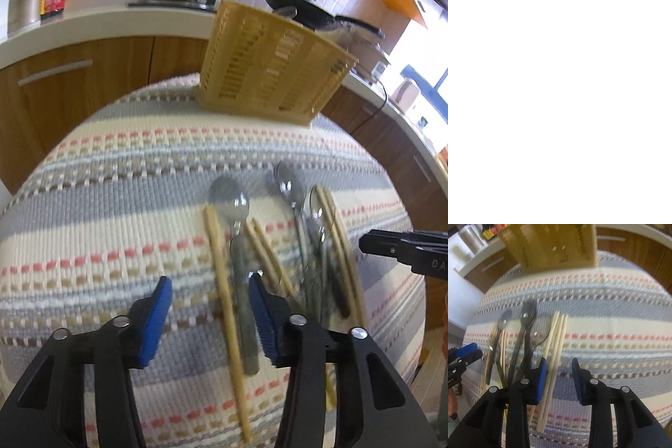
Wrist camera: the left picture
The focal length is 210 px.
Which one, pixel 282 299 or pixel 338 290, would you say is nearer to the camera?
pixel 282 299

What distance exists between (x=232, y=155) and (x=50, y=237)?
0.186m

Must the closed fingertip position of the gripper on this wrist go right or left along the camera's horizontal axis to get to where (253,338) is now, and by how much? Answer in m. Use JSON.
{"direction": "right", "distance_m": 0.030}

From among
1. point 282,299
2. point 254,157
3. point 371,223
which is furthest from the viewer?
point 371,223

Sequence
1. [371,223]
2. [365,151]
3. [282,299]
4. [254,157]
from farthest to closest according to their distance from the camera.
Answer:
[365,151] → [371,223] → [254,157] → [282,299]

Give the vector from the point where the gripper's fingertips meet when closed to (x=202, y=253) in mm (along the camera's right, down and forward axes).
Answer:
(-8, -16, 27)

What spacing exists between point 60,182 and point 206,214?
0.441 ft

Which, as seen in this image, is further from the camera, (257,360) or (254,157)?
(254,157)

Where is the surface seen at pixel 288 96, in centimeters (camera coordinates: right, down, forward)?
(8.7, -16.9, 23.6)

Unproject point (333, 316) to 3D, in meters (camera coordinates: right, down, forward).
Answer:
(0.103, 0.085, 0.164)

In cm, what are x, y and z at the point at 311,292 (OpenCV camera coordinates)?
(7.7, 5.9, 16.8)

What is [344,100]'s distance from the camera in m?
0.532

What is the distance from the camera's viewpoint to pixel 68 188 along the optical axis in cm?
14.3

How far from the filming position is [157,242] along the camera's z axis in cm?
14.9

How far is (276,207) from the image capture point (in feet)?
0.650

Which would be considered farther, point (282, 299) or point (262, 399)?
point (262, 399)

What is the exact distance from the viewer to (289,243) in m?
0.184

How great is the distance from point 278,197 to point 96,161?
17.8cm

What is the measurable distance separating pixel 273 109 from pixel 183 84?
13.4 centimetres

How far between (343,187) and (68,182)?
318mm

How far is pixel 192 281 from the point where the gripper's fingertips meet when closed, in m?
0.021

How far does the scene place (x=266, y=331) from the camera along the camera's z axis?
80 millimetres

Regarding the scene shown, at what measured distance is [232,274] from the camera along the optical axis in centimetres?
15.5

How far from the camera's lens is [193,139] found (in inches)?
8.14

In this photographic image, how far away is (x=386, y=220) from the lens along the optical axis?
0.267 meters

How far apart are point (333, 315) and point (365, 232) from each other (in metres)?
0.131

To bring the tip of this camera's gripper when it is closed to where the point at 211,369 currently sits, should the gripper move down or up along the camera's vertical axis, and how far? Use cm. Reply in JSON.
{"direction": "down", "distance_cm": 6.1}
